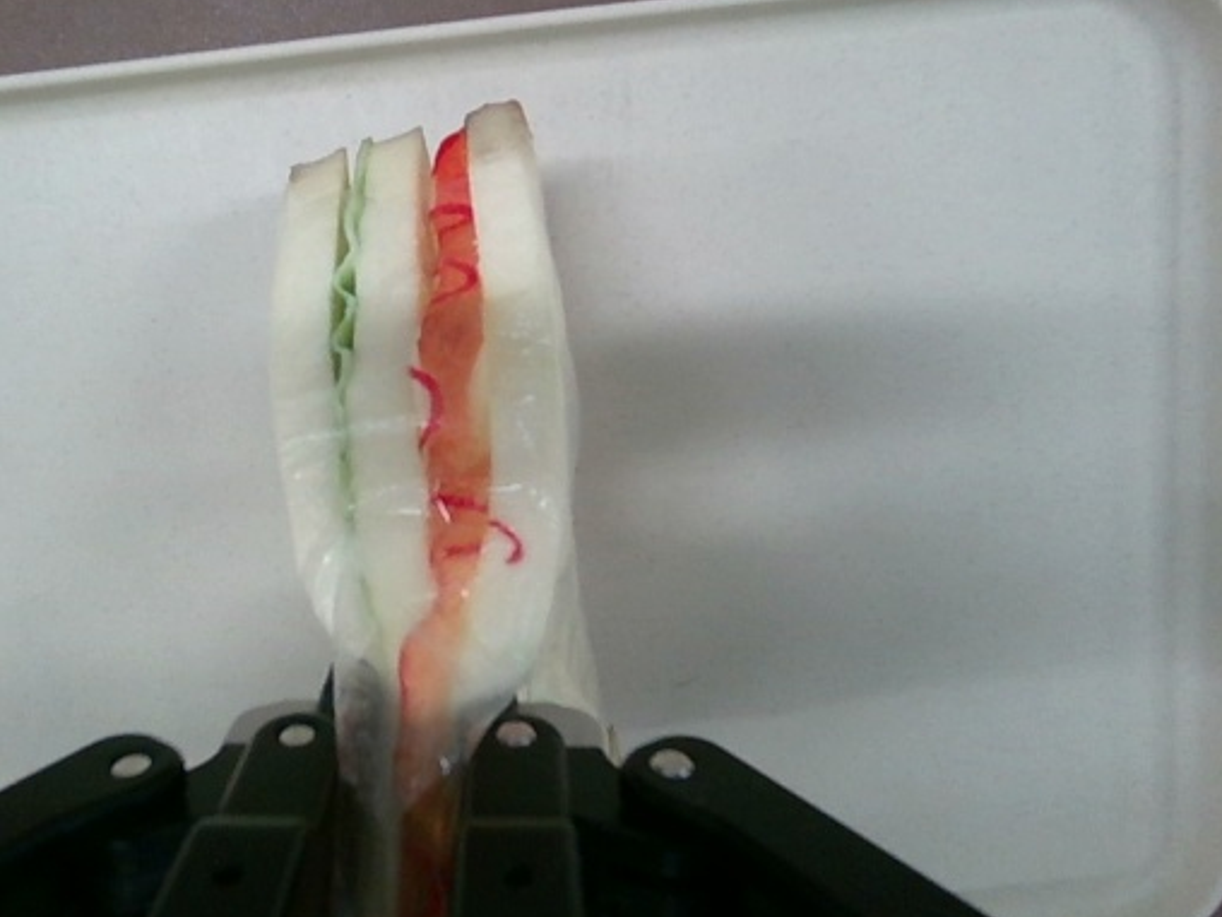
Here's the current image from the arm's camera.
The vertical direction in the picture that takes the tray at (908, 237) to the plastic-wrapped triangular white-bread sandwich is down.
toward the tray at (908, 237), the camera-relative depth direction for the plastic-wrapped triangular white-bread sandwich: farther
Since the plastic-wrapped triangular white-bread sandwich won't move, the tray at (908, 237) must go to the left in the image to meet it.
